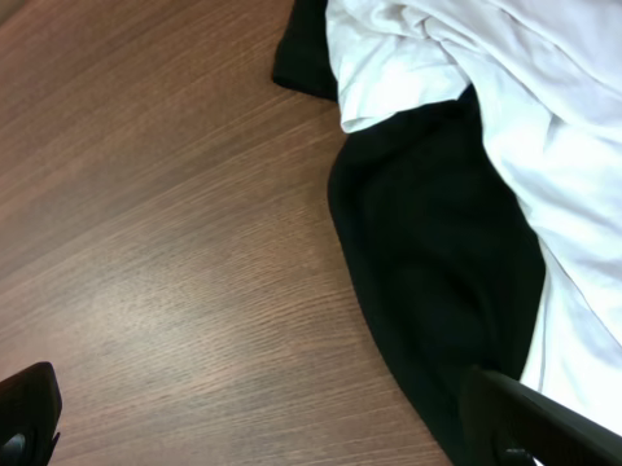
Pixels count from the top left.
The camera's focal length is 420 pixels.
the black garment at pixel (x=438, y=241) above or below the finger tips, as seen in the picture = Above.
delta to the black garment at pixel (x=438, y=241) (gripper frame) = Right 9.5 cm, down 3.2 cm and forward 14.2 cm.
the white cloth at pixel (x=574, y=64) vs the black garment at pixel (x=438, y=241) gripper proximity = The black garment.
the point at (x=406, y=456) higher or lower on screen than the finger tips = Lower.
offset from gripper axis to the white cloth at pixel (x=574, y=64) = Right 15.0 cm and up 6.1 cm.
